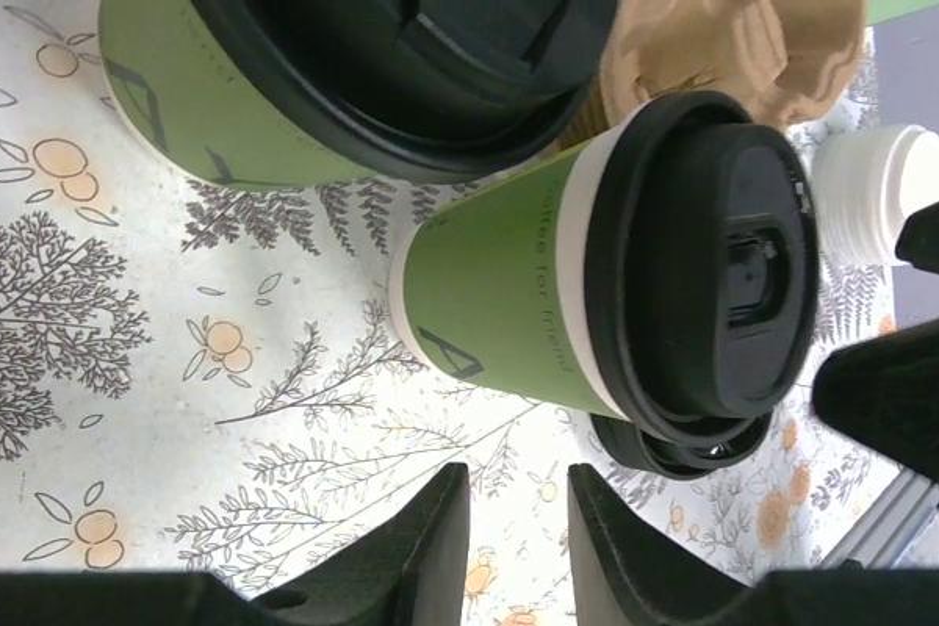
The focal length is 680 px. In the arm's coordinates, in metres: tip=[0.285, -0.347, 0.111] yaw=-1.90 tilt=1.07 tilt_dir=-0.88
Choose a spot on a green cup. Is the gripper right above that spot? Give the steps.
Green cup: at (280, 93)
Spot straight below the gripper: (316, 431)
Error right in the picture ≈ -0.057 m
Error up in the picture ≈ 0.065 m
Picture right, in the arm's axes = (cos(yaw), sin(yaw)) = (cos(-1.90), sin(-1.90)) = (-0.323, -0.946)
Picture up, in the arm's axes = (-sin(yaw), cos(yaw)) = (0.946, -0.323)
Move = error right × picture right + error up × picture up = -0.057 × (-0.323, -0.946) + 0.065 × (0.946, -0.323) = (0.080, 0.033) m
Goal = tip + move = (0.285, -0.347) + (0.080, 0.033) = (0.365, -0.314) m
Distance to move = √(0.080² + 0.033²) = 0.087 m
Lined up (within 0.02 m)? 0.087 ≥ 0.02, so no
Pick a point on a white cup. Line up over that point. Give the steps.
White cup: at (880, 176)
Spot straight below the gripper: (316, 431)
Error right in the picture ≈ 0.348 m
Error up in the picture ≈ 0.140 m
Picture right, in the arm's axes = (cos(yaw), sin(yaw)) = (cos(-1.90), sin(-1.90)) = (-0.323, -0.946)
Picture up, in the arm's axes = (-sin(yaw), cos(yaw)) = (0.946, -0.323)
Move = error right × picture right + error up × picture up = 0.348 × (-0.323, -0.946) + 0.140 × (0.946, -0.323) = (0.020, -0.374) m
Goal = tip + move = (0.285, -0.347) + (0.020, -0.374) = (0.305, -0.721) m
Distance to move = √(0.020² + (-0.374)²) = 0.375 m
Lined up to begin with (within 0.02 m)? 0.375 ≥ 0.02, so no
